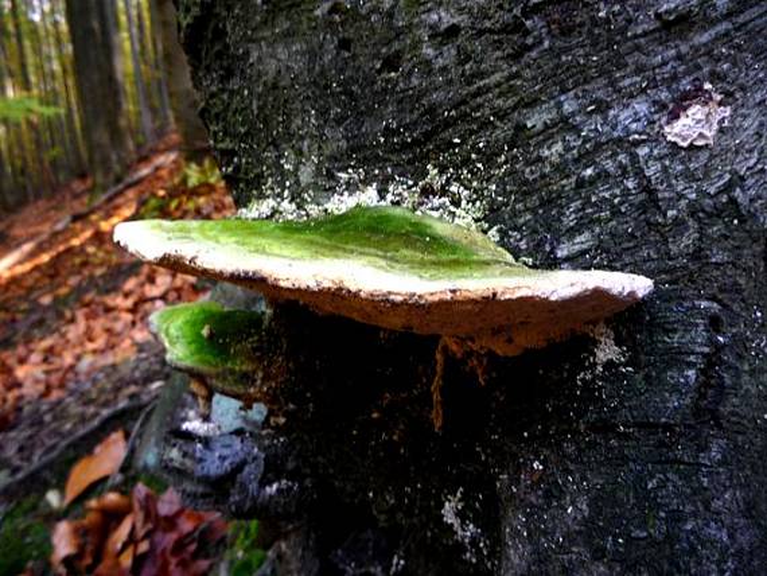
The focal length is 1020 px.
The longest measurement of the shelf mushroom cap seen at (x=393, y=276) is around 192 millimetres.
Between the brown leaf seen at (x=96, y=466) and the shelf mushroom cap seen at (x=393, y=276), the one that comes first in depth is the shelf mushroom cap.
